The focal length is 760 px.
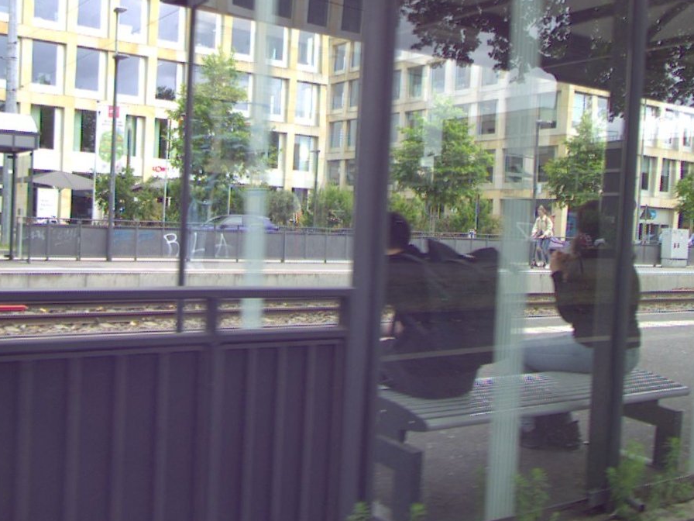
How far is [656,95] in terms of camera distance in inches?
265

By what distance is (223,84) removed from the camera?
31.8m

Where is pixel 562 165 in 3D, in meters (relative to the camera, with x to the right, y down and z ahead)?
(12.62, -5.48, 47.87)

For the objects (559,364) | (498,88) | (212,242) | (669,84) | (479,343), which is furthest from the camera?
(212,242)

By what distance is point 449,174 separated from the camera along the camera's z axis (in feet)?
127

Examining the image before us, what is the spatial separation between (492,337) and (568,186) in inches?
1833

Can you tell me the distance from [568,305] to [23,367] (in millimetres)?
3431

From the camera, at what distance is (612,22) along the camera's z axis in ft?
11.3

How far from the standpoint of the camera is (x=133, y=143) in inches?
1875

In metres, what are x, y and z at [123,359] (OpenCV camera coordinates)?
(-1.67, 0.71, 5.54)

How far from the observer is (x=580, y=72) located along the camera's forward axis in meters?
6.20

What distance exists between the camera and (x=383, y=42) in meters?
2.44

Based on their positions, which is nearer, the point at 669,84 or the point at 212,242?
the point at 669,84

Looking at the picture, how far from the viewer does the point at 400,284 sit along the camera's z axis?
332 centimetres

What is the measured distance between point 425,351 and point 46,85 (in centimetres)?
4575

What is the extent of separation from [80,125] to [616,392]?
53222 mm

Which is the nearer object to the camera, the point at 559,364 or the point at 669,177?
the point at 559,364

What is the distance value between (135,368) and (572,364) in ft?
9.36

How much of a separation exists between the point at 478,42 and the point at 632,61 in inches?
80.1

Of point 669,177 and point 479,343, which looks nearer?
point 479,343

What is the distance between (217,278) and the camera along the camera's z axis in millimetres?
14545

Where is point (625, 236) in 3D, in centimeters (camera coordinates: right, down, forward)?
(116, -10, 346)

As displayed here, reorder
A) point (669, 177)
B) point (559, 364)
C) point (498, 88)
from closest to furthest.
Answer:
point (498, 88)
point (559, 364)
point (669, 177)
